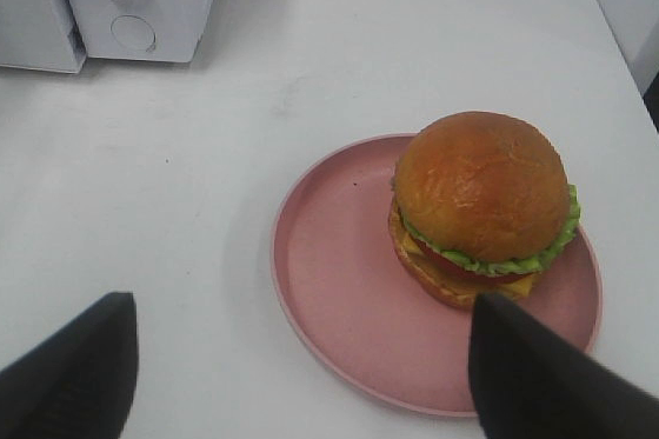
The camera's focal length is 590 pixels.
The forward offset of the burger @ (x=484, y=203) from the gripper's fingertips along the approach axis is 185 millimetres.
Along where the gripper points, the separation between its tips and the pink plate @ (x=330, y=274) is 244 millimetres.
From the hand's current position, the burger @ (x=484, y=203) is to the right.
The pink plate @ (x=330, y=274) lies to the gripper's right.
